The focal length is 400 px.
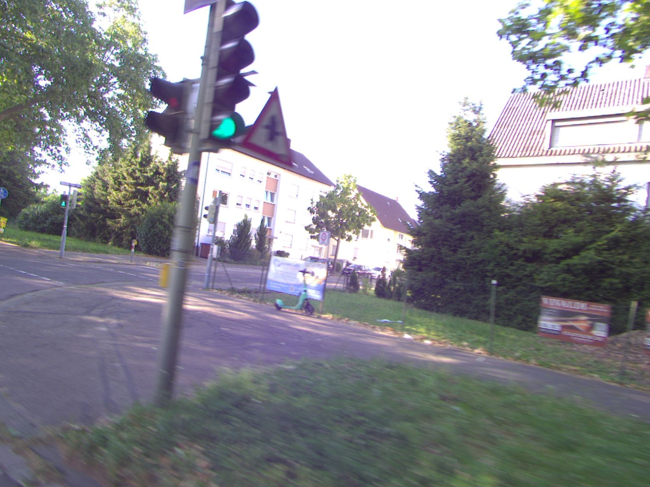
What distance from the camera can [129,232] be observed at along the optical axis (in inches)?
1204

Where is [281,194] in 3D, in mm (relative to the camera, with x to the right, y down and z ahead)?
(-4818, -5186, 43989)

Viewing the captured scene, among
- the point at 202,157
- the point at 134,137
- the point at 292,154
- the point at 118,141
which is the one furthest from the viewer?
the point at 134,137

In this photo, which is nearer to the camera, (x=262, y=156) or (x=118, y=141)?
(x=262, y=156)

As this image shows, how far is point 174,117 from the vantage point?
3.34m

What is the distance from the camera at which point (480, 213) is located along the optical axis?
1631 centimetres

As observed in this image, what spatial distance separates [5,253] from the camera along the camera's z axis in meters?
17.2

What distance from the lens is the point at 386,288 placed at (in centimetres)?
2006

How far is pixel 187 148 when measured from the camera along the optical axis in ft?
10.9

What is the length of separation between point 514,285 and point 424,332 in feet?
20.3

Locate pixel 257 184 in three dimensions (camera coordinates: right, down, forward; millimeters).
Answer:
(-6971, -5873, 41040)

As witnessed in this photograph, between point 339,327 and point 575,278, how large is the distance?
353 inches

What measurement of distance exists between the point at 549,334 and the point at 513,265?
24.1 ft

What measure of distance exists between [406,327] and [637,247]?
8212 mm

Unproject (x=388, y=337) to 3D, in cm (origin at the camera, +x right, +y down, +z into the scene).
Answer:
(150, 214, 946)

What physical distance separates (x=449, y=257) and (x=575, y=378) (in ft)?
29.9

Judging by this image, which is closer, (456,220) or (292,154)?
(292,154)

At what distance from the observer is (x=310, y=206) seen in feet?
158

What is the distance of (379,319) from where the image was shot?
12.3 m

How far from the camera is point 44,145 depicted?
25441 mm

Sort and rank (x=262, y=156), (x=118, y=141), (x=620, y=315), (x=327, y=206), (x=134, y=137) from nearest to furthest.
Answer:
(x=262, y=156) → (x=620, y=315) → (x=118, y=141) → (x=134, y=137) → (x=327, y=206)

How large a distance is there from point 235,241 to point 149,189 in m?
7.91

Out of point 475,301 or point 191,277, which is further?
point 475,301
